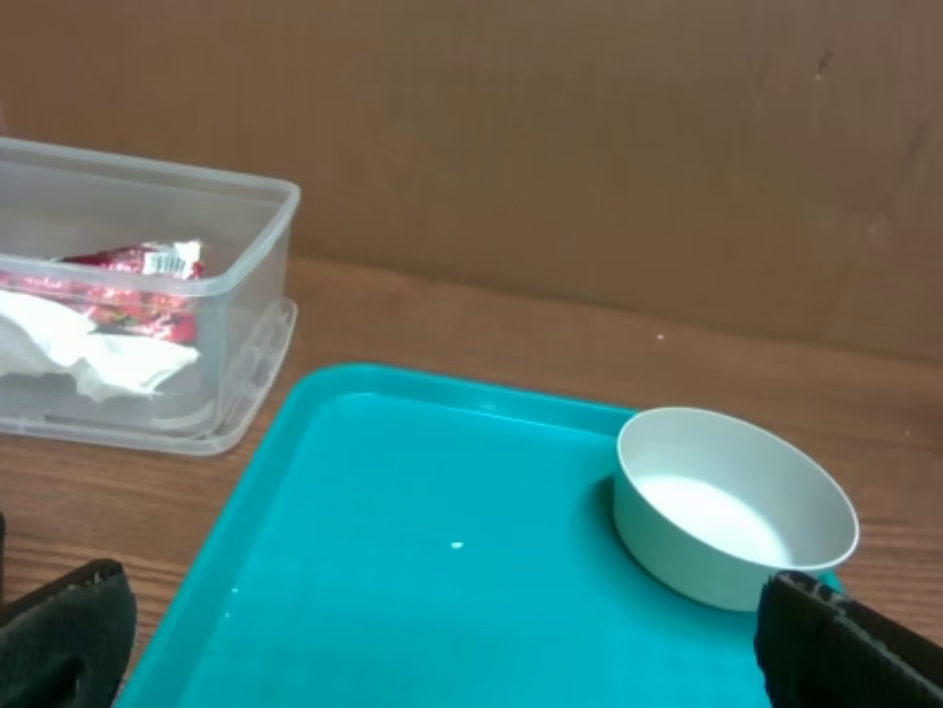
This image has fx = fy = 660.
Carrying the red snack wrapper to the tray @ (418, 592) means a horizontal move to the right in the frame.
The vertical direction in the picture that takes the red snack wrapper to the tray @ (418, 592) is down.
